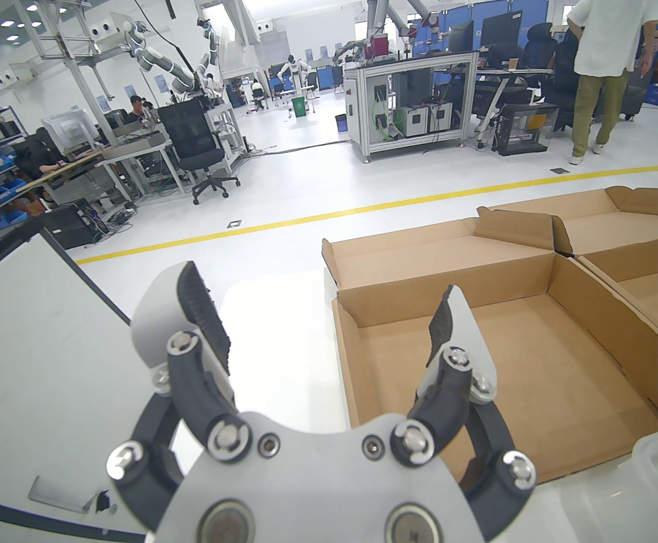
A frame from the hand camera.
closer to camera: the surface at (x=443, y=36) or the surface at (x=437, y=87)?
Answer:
The surface at (x=443, y=36)
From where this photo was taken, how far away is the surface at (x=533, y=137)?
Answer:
Roughly 2.46 meters
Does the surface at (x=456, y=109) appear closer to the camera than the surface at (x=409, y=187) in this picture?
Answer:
Nope
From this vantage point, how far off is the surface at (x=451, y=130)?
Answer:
Roughly 2.79 meters
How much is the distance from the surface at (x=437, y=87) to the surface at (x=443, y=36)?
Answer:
Roughly 0.63 meters
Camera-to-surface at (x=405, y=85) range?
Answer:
Roughly 2.67 meters
